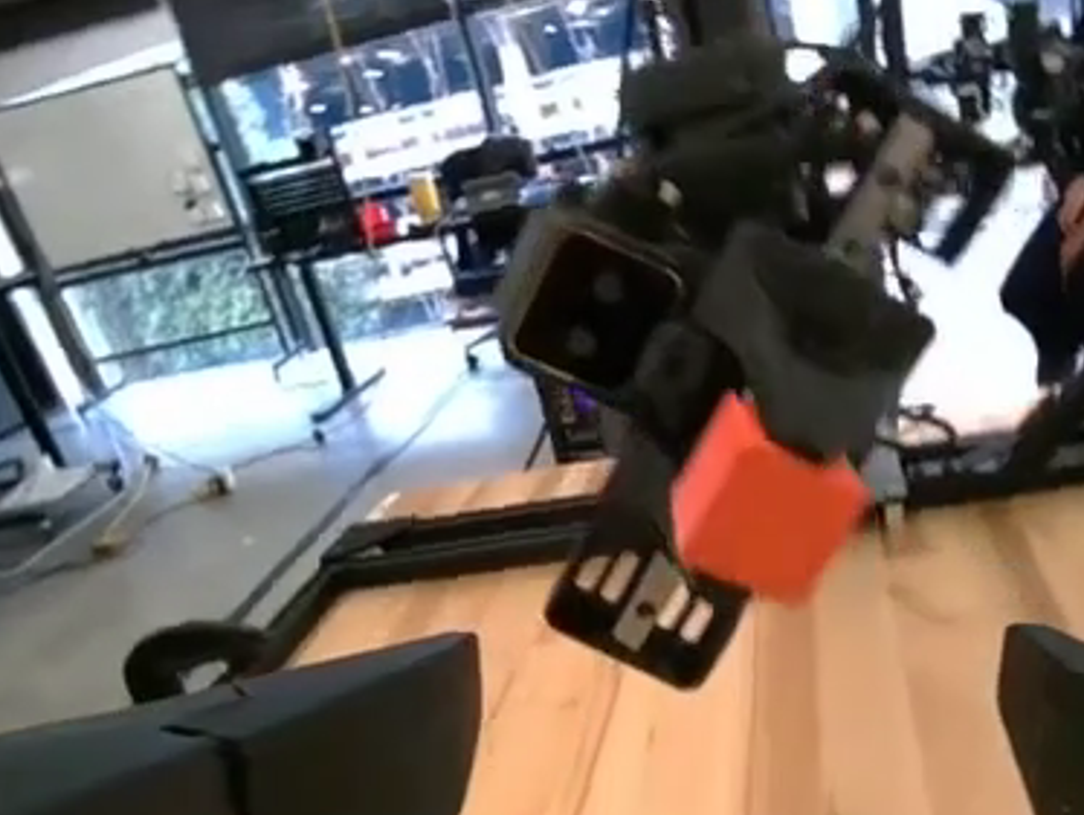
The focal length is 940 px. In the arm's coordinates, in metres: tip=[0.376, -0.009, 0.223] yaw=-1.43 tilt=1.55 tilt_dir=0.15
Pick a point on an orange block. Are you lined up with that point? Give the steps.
Orange block: at (769, 509)
Spot straight below the gripper: below the image
Offset right in the image ≈ 0.011 m
Offset up in the image ≈ 0.100 m
Image right, in the arm's axes = (cos(yaw), sin(yaw)) = (cos(-1.43), sin(-1.43)) = (0.140, -0.990)
Image up, in the arm's axes = (-sin(yaw), cos(yaw)) = (0.990, 0.140)
Move = offset right * image right + offset up * image up = 0.011 * (0.140, -0.990) + 0.100 * (0.990, 0.140) = (0.101, 0.003) m
New position = tip + move = (0.376, -0.009) + (0.101, 0.003) = (0.477, -0.006) m
Length of the move = sqrt(0.101^2 + 0.003^2) = 0.101 m
Lined up (within 0.02 m)? 0.101 >= 0.02, so no
